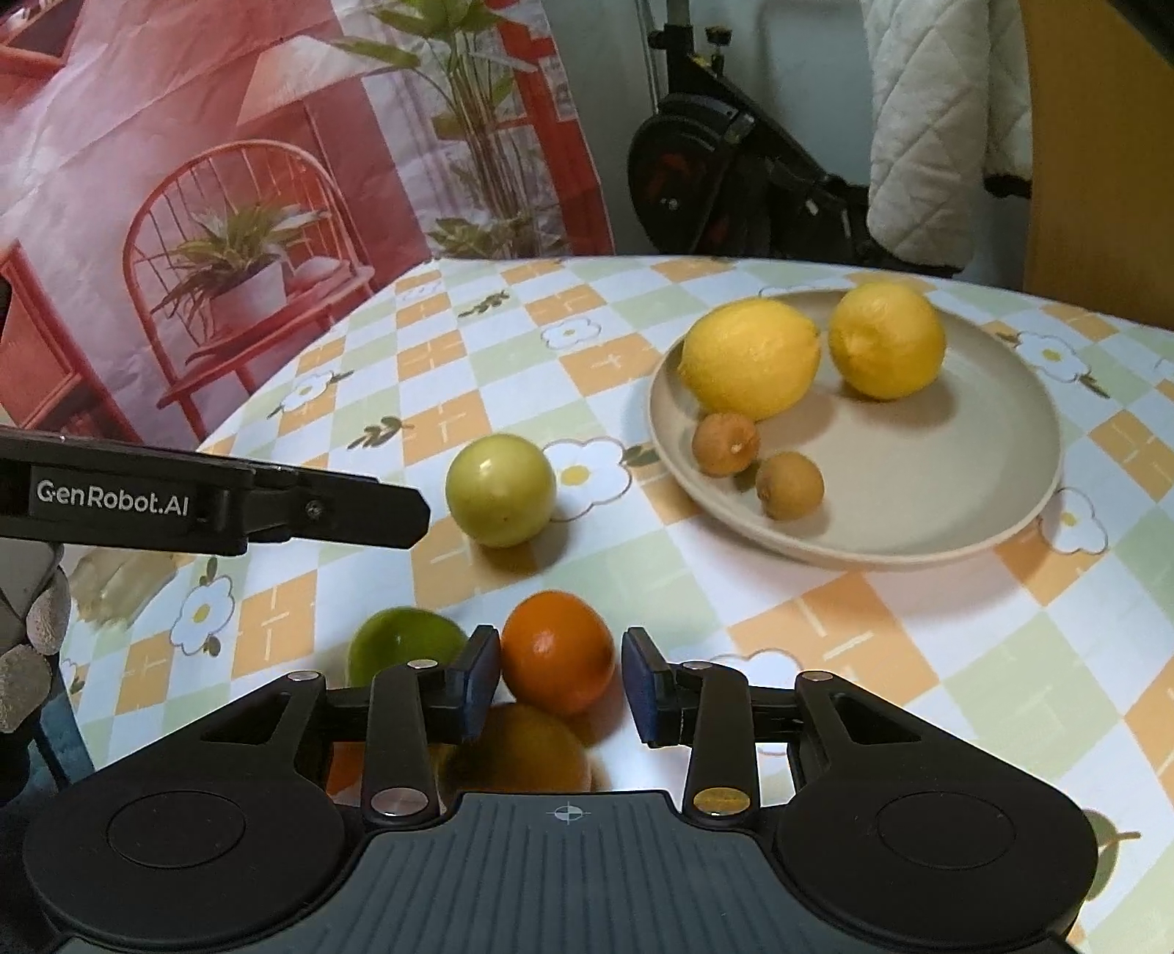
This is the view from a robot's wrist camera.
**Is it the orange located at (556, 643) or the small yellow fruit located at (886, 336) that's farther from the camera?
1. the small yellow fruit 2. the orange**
1.

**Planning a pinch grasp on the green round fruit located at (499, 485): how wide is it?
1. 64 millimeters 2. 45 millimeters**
2.

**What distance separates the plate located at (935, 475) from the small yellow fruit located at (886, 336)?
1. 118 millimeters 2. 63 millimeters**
2.

